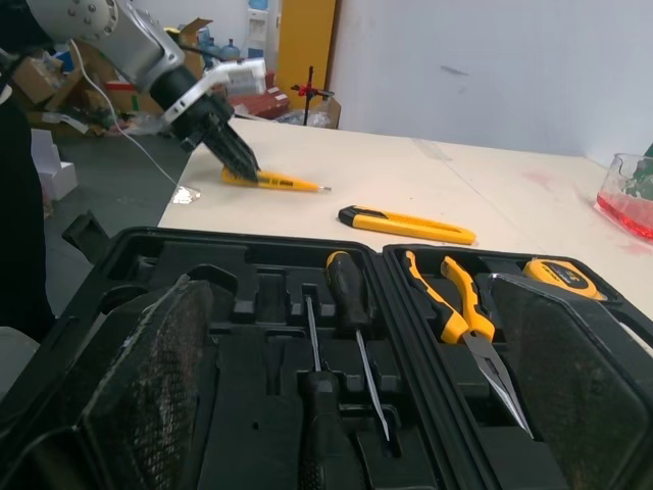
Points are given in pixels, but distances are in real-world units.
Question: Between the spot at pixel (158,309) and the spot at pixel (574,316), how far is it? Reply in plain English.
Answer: Straight line: 2.9 inches.

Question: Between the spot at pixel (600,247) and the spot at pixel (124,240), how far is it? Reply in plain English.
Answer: Straight line: 19.4 inches.

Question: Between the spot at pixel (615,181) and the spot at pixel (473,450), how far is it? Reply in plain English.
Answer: Straight line: 20.9 inches.

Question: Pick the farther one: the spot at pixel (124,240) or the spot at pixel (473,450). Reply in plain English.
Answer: The spot at pixel (124,240) is further away.

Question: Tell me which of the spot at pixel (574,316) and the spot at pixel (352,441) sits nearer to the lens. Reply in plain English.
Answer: That would be the spot at pixel (574,316).

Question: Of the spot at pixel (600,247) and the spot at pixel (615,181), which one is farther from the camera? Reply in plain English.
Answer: The more distant is the spot at pixel (615,181).

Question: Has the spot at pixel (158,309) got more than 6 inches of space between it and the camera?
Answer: No.

